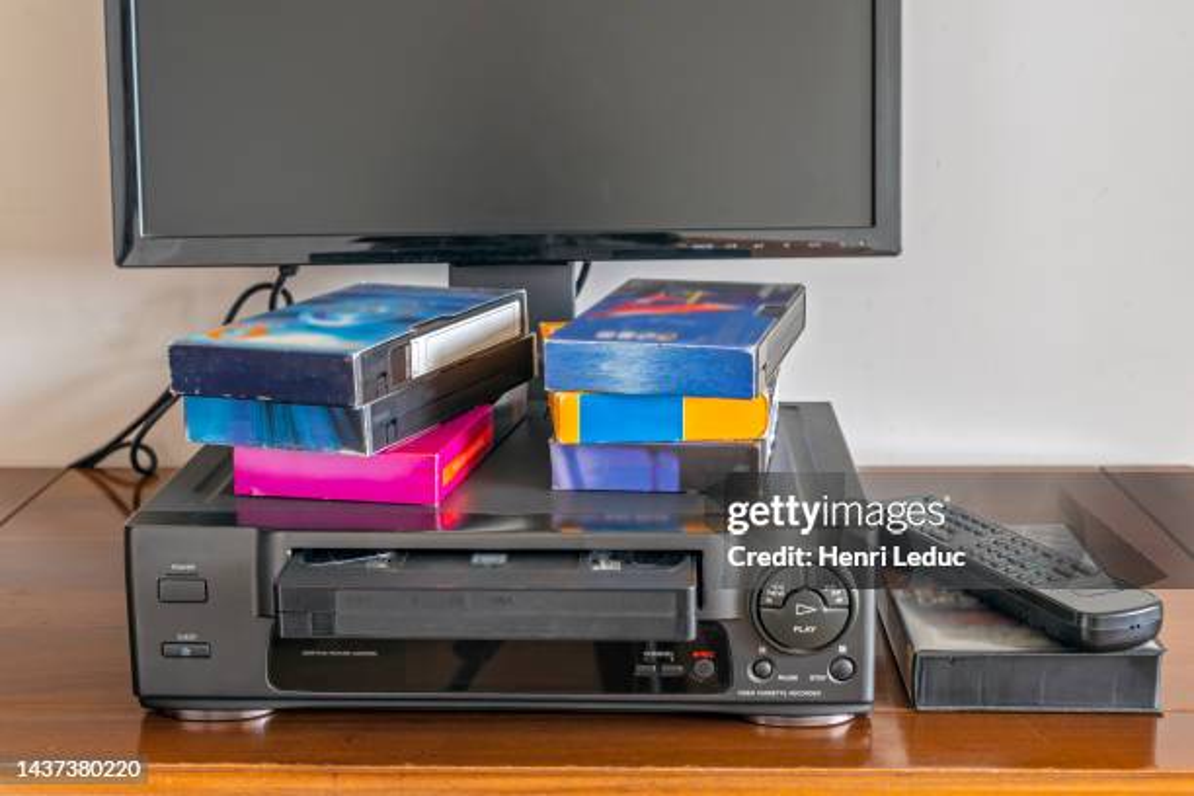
Distance of the round control dial on vcr located at <802, 609> from camera < 870 mm? -> No
How far is it from the round control dial on vcr located at <802, 609> over to the cassette loading slot located at <488, 594>, in mm? Leave out the unit. -> 151
camera distance: the black cable located at <170, 398> less than the cassette loading slot? -> No
does point <658, 174> exceed 2000 mm in distance from the camera -> No
For this image, determine the depth of the blue vhs tape case located at <346, 344>. Measure in mm. Leave out the unit. -> 1100
I'd like the distance from the camera to the remote control. Measure in mm. Leave out the unit. -> 1166
How far does the camera sit from the vcr located at <496, 597>, in mm? Leave out the unit. -> 1085
What's the range from the camera to point <484, 547>, in mm? Leave out the unit. -> 1094
